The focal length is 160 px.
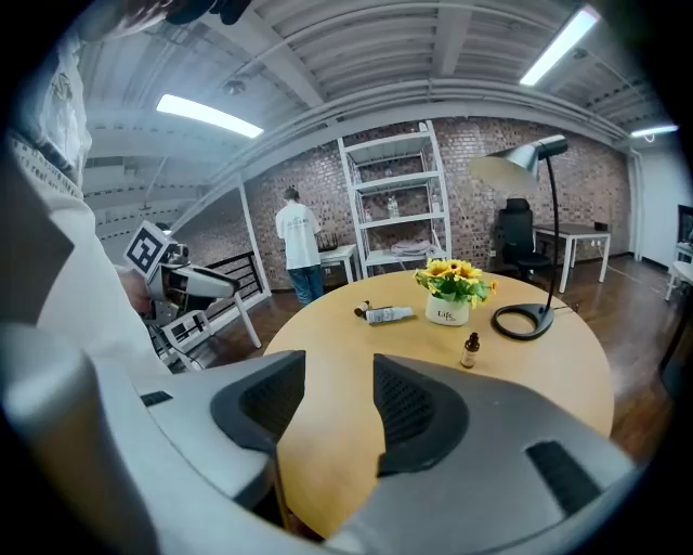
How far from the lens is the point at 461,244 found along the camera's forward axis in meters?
2.028

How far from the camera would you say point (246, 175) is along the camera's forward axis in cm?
270.4

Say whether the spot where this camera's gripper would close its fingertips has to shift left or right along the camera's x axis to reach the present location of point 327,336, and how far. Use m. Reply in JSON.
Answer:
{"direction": "left", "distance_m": 0.043}

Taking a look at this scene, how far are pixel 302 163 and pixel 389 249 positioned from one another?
1.984 meters

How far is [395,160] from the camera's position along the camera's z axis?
196.5cm

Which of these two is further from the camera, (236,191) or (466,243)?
(236,191)

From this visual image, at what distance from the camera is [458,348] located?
0.320 m

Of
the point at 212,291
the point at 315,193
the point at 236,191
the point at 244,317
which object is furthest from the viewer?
the point at 236,191

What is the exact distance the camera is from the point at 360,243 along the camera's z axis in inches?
71.43

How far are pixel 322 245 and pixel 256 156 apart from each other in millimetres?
2087

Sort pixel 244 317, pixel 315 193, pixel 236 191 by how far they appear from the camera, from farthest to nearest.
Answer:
pixel 236 191 > pixel 315 193 > pixel 244 317

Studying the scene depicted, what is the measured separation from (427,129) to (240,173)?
3.222 metres

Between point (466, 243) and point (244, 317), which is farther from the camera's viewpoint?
point (466, 243)

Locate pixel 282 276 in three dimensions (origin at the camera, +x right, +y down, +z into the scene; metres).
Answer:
(-1.240, 0.124, 3.181)

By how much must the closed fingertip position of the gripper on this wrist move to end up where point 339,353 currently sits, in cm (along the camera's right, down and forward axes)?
(-0.4, 17.0, 30.3)

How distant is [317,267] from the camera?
5.914 ft

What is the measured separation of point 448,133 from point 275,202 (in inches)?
117.33

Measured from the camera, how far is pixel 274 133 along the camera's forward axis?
183.8cm

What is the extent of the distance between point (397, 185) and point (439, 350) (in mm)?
2140

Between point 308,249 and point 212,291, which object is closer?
point 212,291

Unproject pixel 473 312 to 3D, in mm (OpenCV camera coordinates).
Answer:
(406, 131, 421)

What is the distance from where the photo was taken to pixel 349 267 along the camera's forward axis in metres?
1.878

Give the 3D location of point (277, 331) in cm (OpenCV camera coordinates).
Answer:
(-85.9, 79.0, 198.0)

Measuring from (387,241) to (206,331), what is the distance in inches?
121.31

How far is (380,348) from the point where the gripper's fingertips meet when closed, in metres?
0.341

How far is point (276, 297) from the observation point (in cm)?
313.6

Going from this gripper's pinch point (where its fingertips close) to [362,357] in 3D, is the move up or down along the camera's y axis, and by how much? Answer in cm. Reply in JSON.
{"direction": "down", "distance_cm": 16.4}
